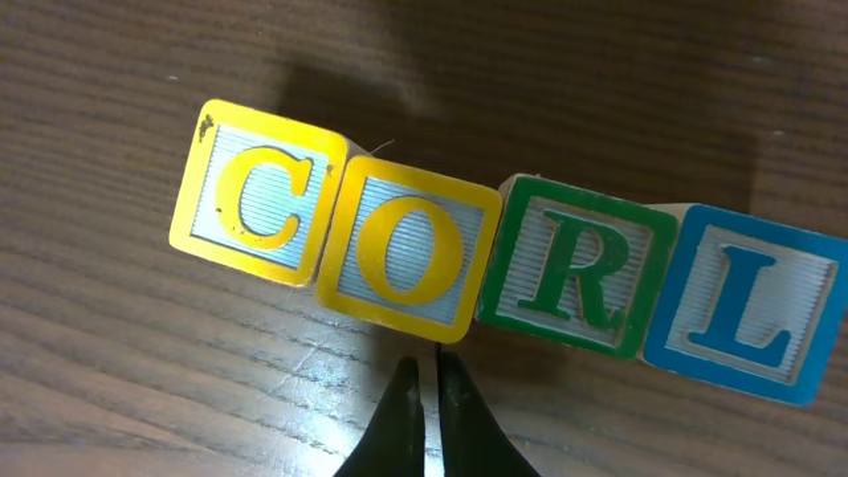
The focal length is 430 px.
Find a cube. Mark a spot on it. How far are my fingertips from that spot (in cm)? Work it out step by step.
Where the fingertips would meet: at (418, 394), depth ≈ 9.5 cm
Cube: at (414, 227), depth ≈ 7.9 cm
Ahead = object depth - fingertip depth = 7.9 - 9.5 = -1.6 cm
Right of the fingertips ≈ -0.1 cm
Down from the fingertips ≈ -3.7 cm
Straight-line distance = √(ahead² + right² + down²) = √((-1.6)² + (-0.1)² + (-3.7)²) = 4.0 cm
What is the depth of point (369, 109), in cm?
10.7
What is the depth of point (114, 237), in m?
0.115
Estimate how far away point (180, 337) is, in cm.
11.5
